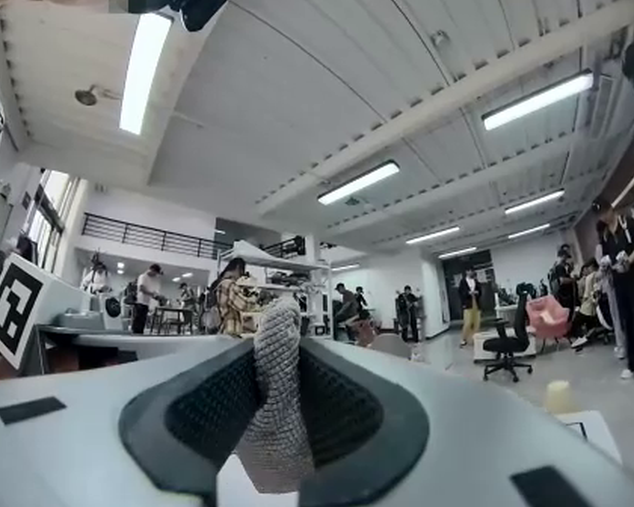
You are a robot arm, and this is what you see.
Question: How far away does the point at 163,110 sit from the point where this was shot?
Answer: approximately 152.3 centimeters

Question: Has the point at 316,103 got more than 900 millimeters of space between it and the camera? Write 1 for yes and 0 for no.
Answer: 1

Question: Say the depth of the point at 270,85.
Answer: approximately 168.6 centimeters

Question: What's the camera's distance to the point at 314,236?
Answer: approximately 499.4 centimeters

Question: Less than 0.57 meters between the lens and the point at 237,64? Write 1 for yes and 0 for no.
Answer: 0

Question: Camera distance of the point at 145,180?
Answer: approximately 249.4 centimeters

